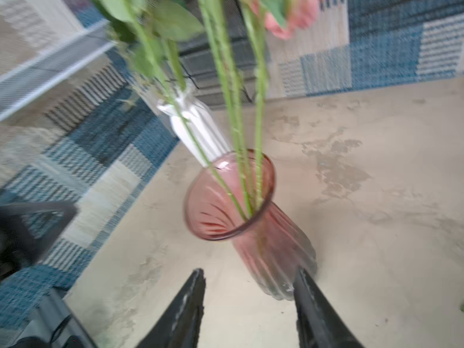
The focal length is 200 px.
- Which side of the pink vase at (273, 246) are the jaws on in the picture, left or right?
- Left.
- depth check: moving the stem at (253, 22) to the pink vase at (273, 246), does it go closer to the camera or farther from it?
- Farther.
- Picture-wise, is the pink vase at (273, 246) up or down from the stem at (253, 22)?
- Down.
